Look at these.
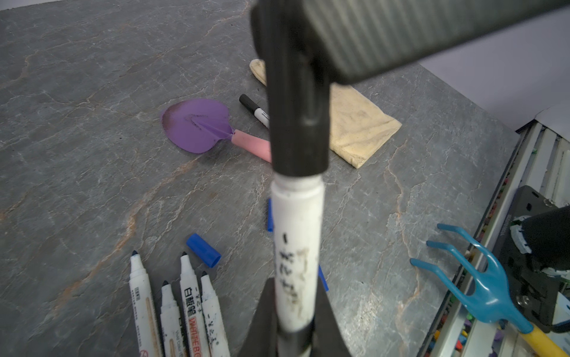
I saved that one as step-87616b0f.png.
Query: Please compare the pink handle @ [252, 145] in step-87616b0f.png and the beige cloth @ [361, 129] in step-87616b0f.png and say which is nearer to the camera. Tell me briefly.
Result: Closer: the pink handle
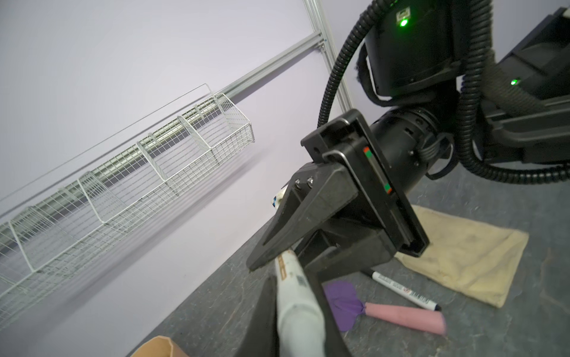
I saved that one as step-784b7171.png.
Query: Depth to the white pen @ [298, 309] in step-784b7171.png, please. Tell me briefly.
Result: Somewhere near 0.061 meters.
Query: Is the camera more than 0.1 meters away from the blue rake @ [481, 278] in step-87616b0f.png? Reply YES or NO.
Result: YES
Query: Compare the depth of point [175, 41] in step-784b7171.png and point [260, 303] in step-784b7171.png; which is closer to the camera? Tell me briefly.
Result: Point [260, 303] in step-784b7171.png.
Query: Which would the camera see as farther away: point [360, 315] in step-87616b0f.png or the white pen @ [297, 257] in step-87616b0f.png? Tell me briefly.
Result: Point [360, 315] in step-87616b0f.png, I'd say.
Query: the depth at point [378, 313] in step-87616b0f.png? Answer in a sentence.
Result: Point [378, 313] in step-87616b0f.png sits about 0.201 meters away.
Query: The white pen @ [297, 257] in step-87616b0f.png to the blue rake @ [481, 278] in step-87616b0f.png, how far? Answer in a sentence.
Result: The distance is about 0.270 meters.
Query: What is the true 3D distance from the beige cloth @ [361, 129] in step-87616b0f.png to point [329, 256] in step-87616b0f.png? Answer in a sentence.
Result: My estimate is 0.187 meters.
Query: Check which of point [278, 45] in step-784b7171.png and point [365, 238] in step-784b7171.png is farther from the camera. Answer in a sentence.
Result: That would be point [278, 45] in step-784b7171.png.
